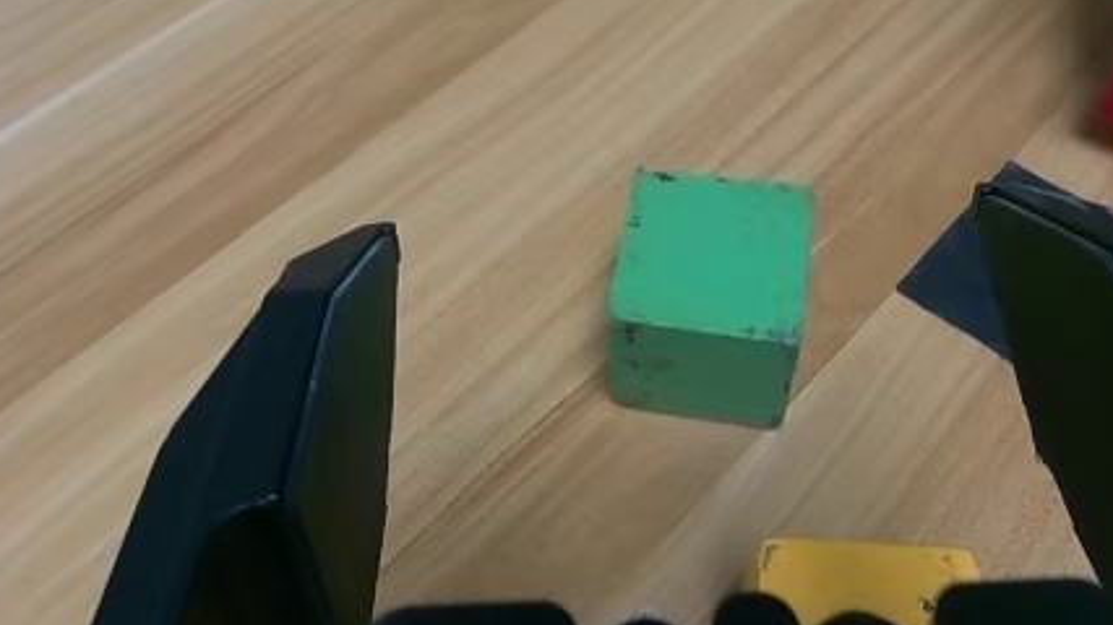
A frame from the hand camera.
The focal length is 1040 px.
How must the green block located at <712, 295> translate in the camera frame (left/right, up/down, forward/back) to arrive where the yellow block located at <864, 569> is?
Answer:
Right: 2.3 cm, then down: 4.6 cm, then back: 2.9 cm
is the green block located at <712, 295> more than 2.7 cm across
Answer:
Yes
